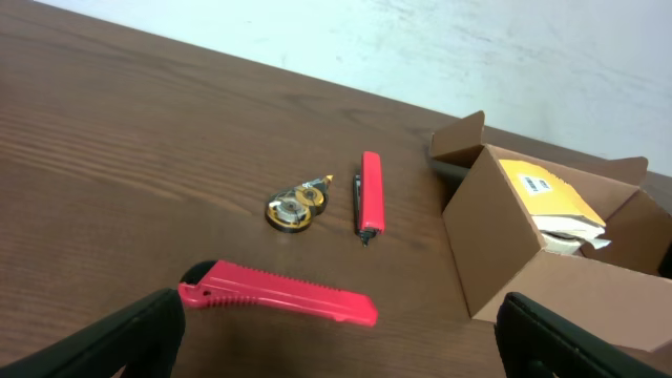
<question>Check whether the box at (603, 289) lies right of the TCP.</question>
<answer>yes</answer>
<question>How far forward until the jaws are level with the box at (603, 289), in cm?</question>
<answer>13.0 cm.</answer>
